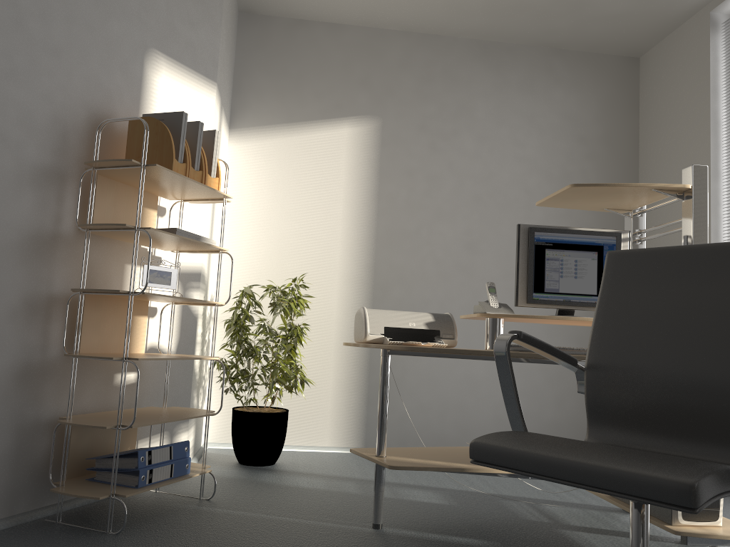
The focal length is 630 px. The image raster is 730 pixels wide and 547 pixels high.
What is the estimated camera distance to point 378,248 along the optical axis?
4.39 meters

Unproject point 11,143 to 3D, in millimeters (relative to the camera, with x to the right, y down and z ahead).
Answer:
(-1293, -475, 2309)

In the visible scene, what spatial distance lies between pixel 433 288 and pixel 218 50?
2069 millimetres

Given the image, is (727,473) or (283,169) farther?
(283,169)

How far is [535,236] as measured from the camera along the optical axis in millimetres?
2851

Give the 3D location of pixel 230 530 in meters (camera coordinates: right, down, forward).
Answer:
(-0.51, 0.98, 2.40)

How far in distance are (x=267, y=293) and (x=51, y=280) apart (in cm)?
159

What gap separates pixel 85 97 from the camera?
2.64 metres

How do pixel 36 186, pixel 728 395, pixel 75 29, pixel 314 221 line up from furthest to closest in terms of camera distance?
pixel 314 221 > pixel 75 29 > pixel 36 186 > pixel 728 395

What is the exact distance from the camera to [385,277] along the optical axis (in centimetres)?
438

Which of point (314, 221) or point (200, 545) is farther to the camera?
point (314, 221)

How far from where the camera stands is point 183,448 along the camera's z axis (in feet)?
8.80

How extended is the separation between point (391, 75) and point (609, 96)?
166cm

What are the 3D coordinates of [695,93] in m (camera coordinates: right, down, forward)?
(2.14, -1.16, 4.09)

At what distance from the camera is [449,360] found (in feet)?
14.4

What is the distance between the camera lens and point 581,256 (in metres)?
2.85

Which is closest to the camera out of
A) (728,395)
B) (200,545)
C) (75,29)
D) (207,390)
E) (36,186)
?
(728,395)

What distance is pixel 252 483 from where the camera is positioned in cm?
318

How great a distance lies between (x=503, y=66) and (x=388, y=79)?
87 cm

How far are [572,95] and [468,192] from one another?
3.63 feet

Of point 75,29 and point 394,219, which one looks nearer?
point 75,29

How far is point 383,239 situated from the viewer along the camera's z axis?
441 centimetres

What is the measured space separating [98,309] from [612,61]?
160 inches
